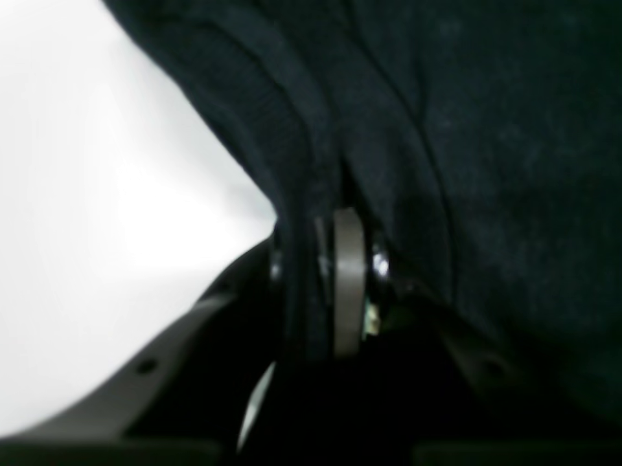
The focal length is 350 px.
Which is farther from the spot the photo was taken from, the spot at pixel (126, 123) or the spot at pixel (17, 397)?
the spot at pixel (17, 397)

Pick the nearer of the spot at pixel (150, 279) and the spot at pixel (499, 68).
the spot at pixel (499, 68)

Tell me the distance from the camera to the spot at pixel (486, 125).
roughly 13.2 cm

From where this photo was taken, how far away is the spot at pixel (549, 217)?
roughly 13.3 cm

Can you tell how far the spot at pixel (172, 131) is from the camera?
roughly 14.1 cm

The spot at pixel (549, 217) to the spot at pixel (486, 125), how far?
roughly 4.3 cm

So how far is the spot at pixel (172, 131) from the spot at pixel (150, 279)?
roughly 6.4 cm

